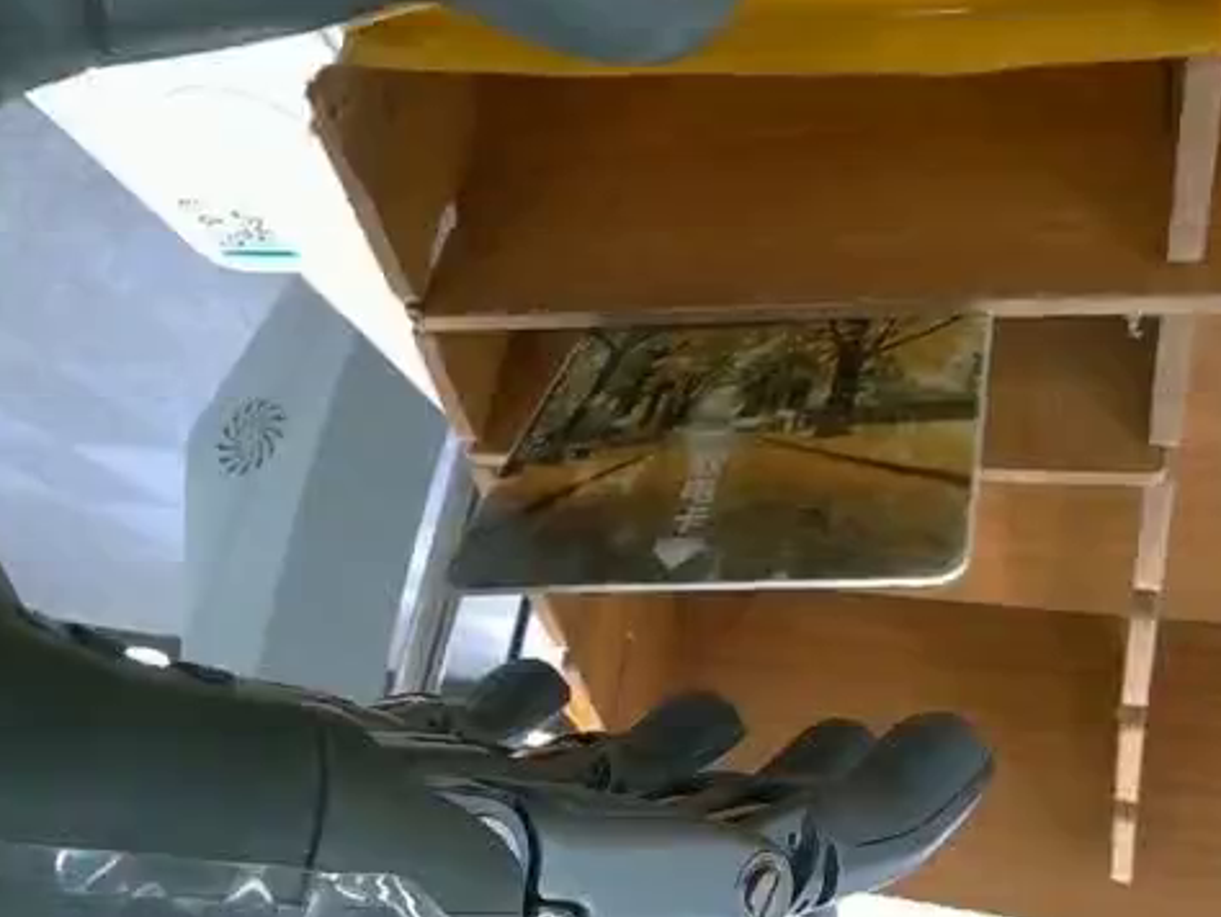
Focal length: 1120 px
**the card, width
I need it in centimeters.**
4.7 cm.

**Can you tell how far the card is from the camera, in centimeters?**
10.6 cm.

